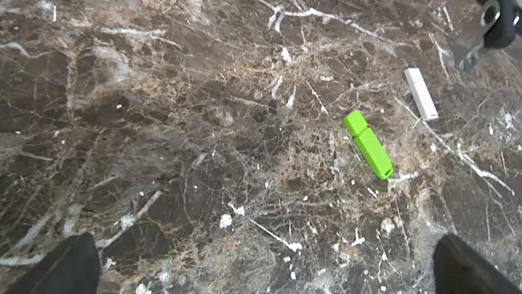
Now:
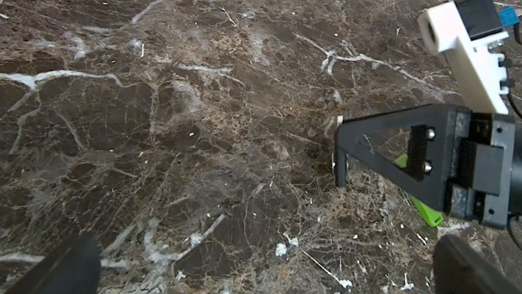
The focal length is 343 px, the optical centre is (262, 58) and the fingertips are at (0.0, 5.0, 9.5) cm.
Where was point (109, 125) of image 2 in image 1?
[13, 102]
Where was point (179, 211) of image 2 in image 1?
[105, 194]
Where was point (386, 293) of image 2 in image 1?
[337, 251]
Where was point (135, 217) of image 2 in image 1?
[52, 205]
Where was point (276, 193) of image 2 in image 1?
[219, 163]
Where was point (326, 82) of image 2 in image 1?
[274, 39]
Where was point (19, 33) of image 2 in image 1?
out of view
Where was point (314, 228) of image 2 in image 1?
[262, 194]
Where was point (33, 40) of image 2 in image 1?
out of view
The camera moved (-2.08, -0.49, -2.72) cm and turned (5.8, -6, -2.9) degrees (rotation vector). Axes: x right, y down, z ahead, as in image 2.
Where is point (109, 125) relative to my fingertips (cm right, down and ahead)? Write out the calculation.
Same point in image 1: (13, 102)
Lens distortion: small
Without the rotation = (13, 102) rotated by (-5.8, 6, 2.9) degrees = (58, 122)
Shift in x = 58 − 109 = -51 px
Pixels from centre = 58 − 262 = -204 px
Depth = (focal length × move right − pixels from centre × move ahead) / shift = (343 × (-2.08) − (-204) × (-2.72)) / (-51) = (-713.44 − 554.88) / (-51) = -1268.32 / (-51) = 24.9 cm
Right of the camera ≈ -11.1 cm
Down from the camera ≈ 4.5 cm
From the fingertips = (right, down, depth) − fingertips = (-11.1, 4.5, 24.9) − (0.0, 5.0, 9.5) = (-11.1, -0.5, 15.4) cm
If I closed now, would that point be between the fingertips? no
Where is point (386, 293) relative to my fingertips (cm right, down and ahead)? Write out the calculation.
Same point in image 1: (337, 251)
Lens distortion: small, but non-square pixels can throw off triangulation
Estimated depth ≈ 26.8 cm
Right of the camera ≈ 9.7 cm
Down from the camera ≈ 17.2 cm
From the fingertips = (right, down, depth) − fingertips = (9.7, 17.2, 26.8) − (0.0, 5.0, 9.5) = (9.7, 12.2, 17.3) cm
If I closed now, would that point be between the fingertips? no
